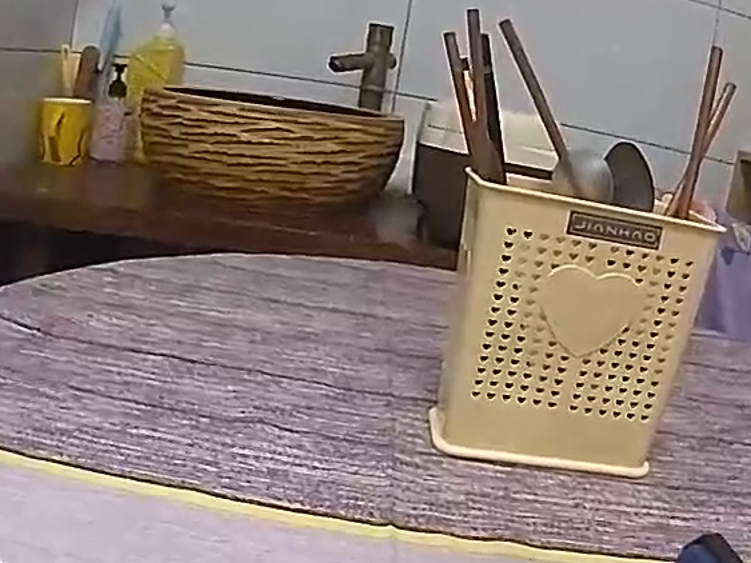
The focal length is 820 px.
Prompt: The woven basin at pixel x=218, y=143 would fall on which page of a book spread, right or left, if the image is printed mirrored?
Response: Right.

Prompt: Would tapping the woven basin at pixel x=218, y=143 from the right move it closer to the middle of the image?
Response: No.

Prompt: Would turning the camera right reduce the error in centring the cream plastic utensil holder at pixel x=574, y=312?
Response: Yes.

